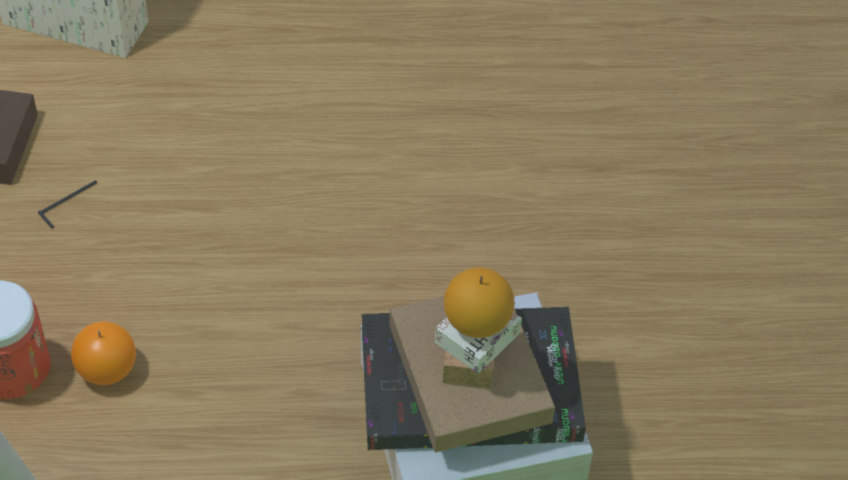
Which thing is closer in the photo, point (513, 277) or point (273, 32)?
point (513, 277)

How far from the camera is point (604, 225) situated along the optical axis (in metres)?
1.86

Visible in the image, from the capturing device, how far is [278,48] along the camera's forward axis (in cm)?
200.8

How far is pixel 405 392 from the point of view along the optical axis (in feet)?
5.30

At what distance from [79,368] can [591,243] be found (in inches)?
21.87

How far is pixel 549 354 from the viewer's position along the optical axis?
1.65m

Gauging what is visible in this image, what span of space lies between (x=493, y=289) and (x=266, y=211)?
1.386ft

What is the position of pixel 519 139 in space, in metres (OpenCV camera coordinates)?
(0.107, -0.113, 1.932)

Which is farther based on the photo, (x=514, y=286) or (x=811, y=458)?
(x=514, y=286)

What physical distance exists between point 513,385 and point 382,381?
0.414ft

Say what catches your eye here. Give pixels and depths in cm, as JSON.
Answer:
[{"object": "hex key", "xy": [61, 201], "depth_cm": 185.6}]

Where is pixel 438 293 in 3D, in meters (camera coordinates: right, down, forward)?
(0.015, 0.056, 1.799)

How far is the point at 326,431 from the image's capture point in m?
1.69

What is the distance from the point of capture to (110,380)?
1.69 metres

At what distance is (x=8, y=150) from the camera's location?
185.4cm

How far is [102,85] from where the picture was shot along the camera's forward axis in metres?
1.97

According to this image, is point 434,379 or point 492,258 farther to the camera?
point 492,258

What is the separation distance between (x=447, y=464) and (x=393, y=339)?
13.6 cm
